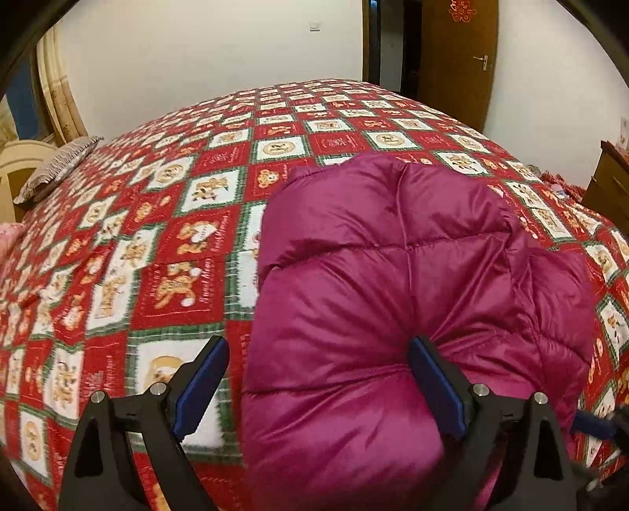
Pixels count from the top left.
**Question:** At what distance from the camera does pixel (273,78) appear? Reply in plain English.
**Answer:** 149 cm or so.

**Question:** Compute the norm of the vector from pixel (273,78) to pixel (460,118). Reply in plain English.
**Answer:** Close to 173 cm.

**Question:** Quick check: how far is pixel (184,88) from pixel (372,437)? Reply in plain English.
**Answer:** That's roughly 219 cm.

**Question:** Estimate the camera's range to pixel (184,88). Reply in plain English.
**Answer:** Somewhere near 128 cm.

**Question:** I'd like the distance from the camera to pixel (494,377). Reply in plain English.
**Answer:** It's roughly 8 cm from the lens.

